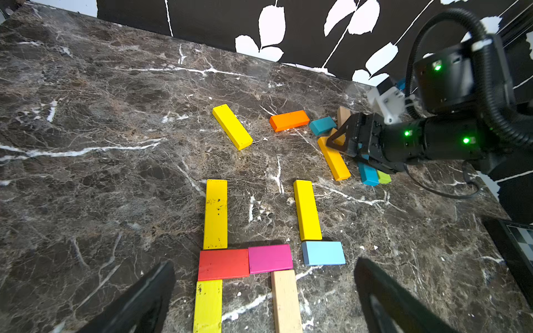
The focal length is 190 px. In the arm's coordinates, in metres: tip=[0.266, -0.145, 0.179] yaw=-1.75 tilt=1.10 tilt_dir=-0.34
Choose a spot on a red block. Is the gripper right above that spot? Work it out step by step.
Red block: at (223, 264)
Going straight down, the gripper lands at: (222, 285)
Error right in the image ≈ -0.002 m
Error up in the image ≈ 0.020 m
Image right, in the arm's axes = (cos(yaw), sin(yaw)) = (cos(-1.75), sin(-1.75)) = (-0.178, -0.984)
Image up, in the arm's axes = (-sin(yaw), cos(yaw)) = (0.984, -0.178)
Move = error right × image right + error up × image up = -0.002 × (-0.178, -0.984) + 0.020 × (0.984, -0.178) = (0.020, -0.002) m
Goal = tip + move = (0.266, -0.145) + (0.020, -0.002) = (0.286, -0.147) m
Length of the move = √(0.020² + (-0.002)²) = 0.02010 m
Lined up (within 0.02 m)? 0.02010 ≥ 0.02, so no
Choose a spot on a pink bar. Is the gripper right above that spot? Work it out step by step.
Pink bar: at (271, 258)
Going straight down, the gripper lands at: (222, 285)
Error right in the image ≈ 0.060 m
Error up in the image ≈ 0.028 m
Image right, in the arm's axes = (cos(yaw), sin(yaw)) = (cos(-1.75), sin(-1.75)) = (-0.178, -0.984)
Image up, in the arm's axes = (-sin(yaw), cos(yaw)) = (0.984, -0.178)
Move = error right × image right + error up × image up = 0.060 × (-0.178, -0.984) + 0.028 × (0.984, -0.178) = (0.017, -0.064) m
Goal = tip + move = (0.266, -0.145) + (0.017, -0.064) = (0.283, -0.209) m
Length of the move = √(0.017² + (-0.064)²) = 0.066 m
Lined up (within 0.02 m)? 0.066 ≥ 0.02, so no
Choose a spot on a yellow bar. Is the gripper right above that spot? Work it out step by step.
Yellow bar: at (241, 139)
Going straight down, the gripper lands at: (222, 285)
Error right in the image ≈ 0.008 m
Error up in the image ≈ 0.204 m
Image right, in the arm's axes = (cos(yaw), sin(yaw)) = (cos(-1.75), sin(-1.75)) = (-0.178, -0.984)
Image up, in the arm's axes = (-sin(yaw), cos(yaw)) = (0.984, -0.178)
Move = error right × image right + error up × image up = 0.008 × (-0.178, -0.984) + 0.204 × (0.984, -0.178) = (0.199, -0.044) m
Goal = tip + move = (0.266, -0.145) + (0.199, -0.044) = (0.465, -0.189) m
Length of the move = √(0.199² + (-0.044)²) = 0.204 m
Lined up (within 0.02 m)? 0.204 ≥ 0.02, so no
